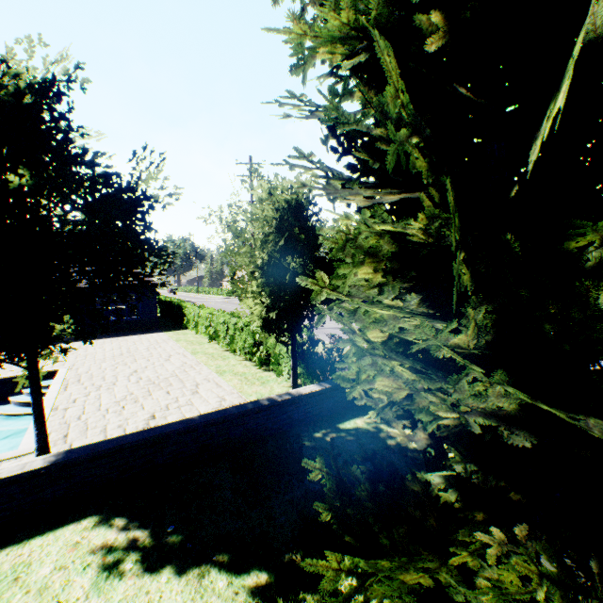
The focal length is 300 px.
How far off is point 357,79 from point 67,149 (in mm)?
5401

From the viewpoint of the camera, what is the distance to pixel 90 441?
22.5 feet

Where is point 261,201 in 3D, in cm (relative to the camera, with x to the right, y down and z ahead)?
(-101, -252, 758)

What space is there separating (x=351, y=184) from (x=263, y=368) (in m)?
10.0

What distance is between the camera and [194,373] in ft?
38.4

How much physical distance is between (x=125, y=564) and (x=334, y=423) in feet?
15.4

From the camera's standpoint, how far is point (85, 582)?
362 cm

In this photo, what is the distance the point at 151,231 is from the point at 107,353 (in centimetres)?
1142

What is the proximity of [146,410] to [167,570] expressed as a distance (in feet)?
17.8

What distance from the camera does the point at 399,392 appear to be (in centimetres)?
244

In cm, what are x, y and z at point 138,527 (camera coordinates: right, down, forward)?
(-238, 331, 442)

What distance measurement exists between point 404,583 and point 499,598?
0.77 meters

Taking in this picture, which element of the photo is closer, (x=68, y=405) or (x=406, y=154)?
(x=406, y=154)

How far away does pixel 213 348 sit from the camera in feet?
52.7

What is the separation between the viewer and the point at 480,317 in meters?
1.99

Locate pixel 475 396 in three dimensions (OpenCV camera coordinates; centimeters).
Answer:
(108, 59, 188)

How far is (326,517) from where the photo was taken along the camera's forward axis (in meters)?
3.21

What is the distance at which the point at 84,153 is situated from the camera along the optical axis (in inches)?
223

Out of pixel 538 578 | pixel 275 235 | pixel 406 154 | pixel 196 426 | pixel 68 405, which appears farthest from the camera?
pixel 68 405

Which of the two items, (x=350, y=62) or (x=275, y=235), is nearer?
(x=350, y=62)

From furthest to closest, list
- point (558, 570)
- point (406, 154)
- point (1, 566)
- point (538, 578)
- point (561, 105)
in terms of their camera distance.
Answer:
point (1, 566) > point (406, 154) > point (558, 570) > point (538, 578) > point (561, 105)

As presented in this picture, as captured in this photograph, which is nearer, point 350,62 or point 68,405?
point 350,62

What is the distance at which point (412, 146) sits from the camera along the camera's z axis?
5.99 ft
